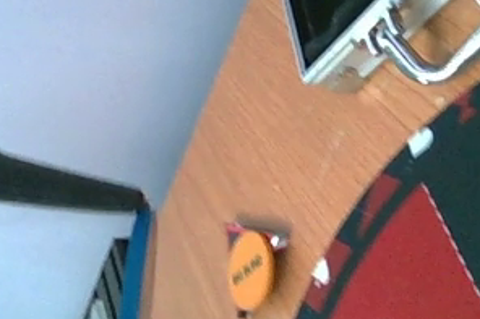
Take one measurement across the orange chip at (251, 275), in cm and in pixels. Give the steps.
Real size: about 5.0 cm
Edge pixels: (251, 230), (251, 311)
Size in pixels = 311 - 230 = 81 px
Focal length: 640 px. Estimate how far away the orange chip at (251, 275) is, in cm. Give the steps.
Distance from the camera = focal length * real size / size in pixels = 640 * 5.0 / 81 = 39.5 cm
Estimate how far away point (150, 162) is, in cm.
61.6
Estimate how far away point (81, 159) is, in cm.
59.1
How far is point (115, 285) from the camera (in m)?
0.637
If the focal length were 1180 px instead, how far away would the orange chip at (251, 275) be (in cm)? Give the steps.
Distance from the camera = focal length * real size / size in pixels = 1180 * 5.0 / 81 = 72.8 cm
